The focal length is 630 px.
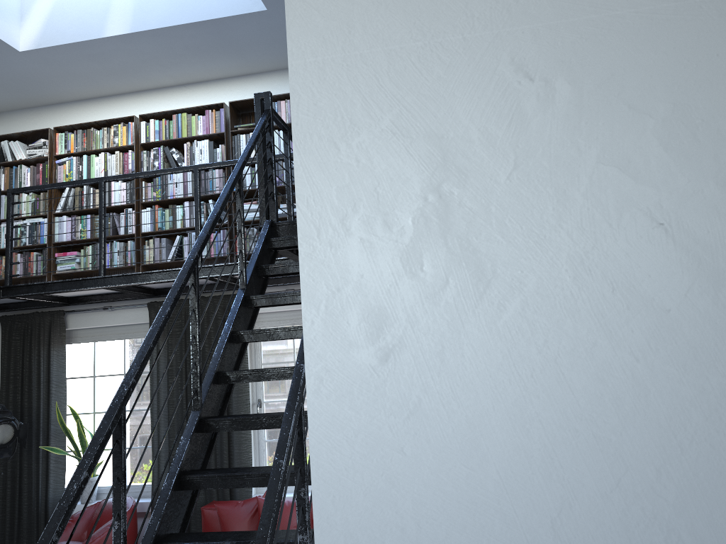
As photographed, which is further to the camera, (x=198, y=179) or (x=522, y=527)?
(x=198, y=179)

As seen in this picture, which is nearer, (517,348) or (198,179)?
(517,348)

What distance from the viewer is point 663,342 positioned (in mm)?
819

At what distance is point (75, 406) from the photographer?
6062 mm

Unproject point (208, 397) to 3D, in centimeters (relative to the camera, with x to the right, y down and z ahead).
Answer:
(-63, 61, 254)

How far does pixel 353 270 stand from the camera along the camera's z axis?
0.91m

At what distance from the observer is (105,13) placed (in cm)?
530

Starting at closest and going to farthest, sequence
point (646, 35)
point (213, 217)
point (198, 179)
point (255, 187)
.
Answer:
point (646, 35), point (213, 217), point (198, 179), point (255, 187)

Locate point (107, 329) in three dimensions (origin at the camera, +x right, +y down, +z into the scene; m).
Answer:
(-2.49, 0.80, 6.11)

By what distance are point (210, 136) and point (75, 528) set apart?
4.58m

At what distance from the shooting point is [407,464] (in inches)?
33.5

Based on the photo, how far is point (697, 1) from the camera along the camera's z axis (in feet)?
2.89

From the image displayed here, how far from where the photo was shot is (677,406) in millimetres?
804

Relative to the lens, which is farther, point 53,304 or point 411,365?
point 53,304

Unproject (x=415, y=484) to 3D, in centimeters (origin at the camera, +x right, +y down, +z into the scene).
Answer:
(7, 32, 85)

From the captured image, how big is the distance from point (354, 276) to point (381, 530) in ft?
1.13

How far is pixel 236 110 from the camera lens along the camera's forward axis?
5971 millimetres

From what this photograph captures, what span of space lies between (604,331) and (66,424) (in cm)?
610

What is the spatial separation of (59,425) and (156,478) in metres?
0.99

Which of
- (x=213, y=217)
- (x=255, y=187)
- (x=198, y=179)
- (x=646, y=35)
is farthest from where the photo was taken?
(x=255, y=187)

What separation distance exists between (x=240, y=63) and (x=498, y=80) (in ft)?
17.6

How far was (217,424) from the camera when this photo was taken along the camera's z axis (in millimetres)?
2434

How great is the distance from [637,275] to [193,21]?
5011 mm
